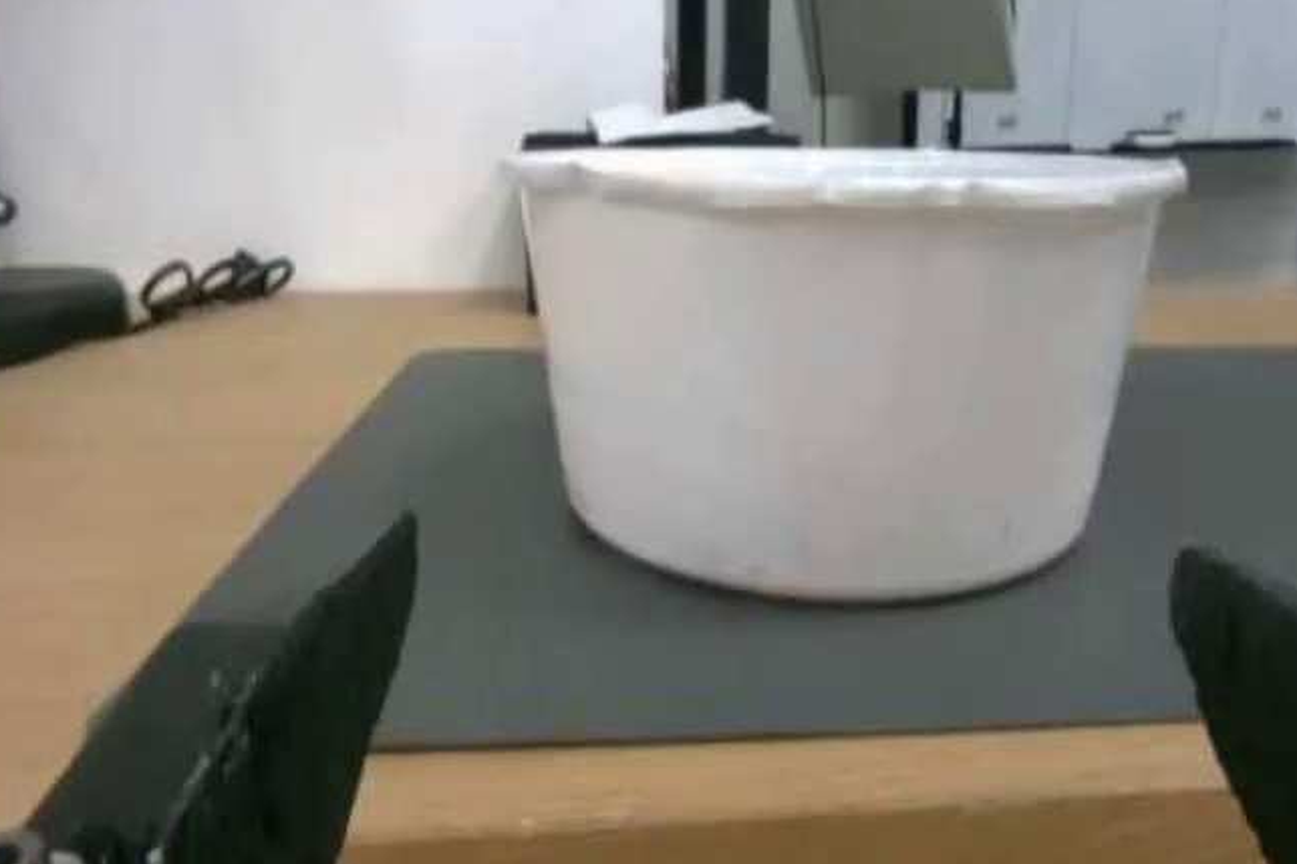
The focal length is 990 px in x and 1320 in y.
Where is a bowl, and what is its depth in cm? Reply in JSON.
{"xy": [844, 361], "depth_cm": 26.8}
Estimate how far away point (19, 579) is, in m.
0.327
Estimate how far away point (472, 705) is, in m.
0.256
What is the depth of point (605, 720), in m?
0.251
